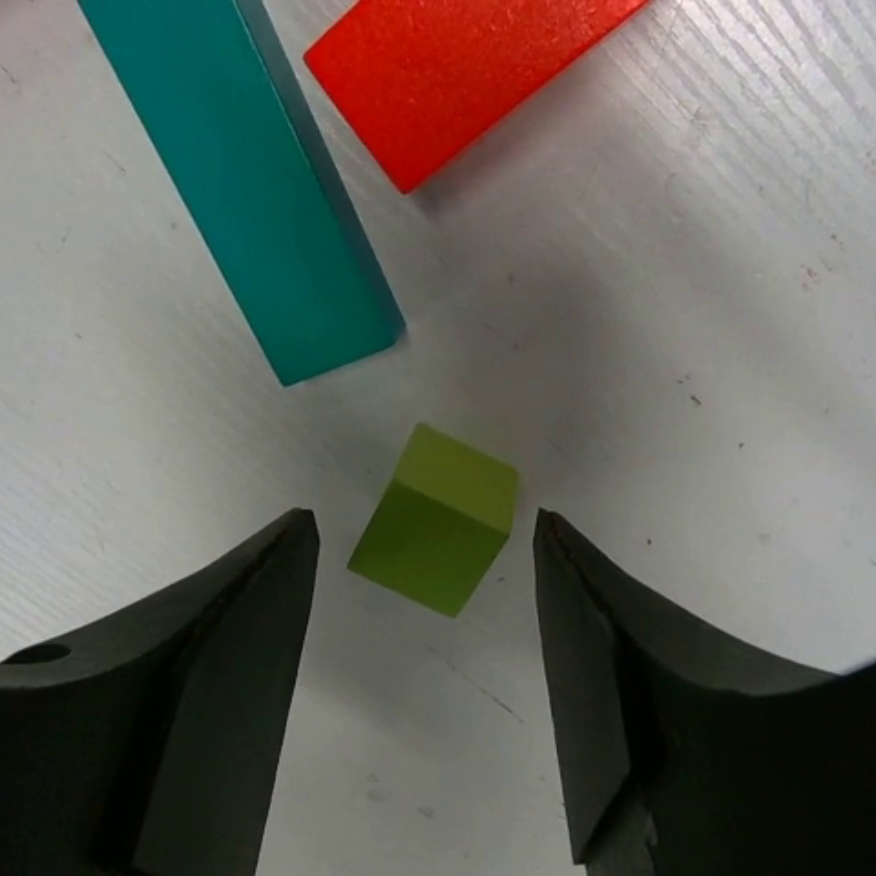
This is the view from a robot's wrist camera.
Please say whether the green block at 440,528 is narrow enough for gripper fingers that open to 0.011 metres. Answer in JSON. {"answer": false}
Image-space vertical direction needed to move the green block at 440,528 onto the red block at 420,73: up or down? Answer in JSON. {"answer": "up"}
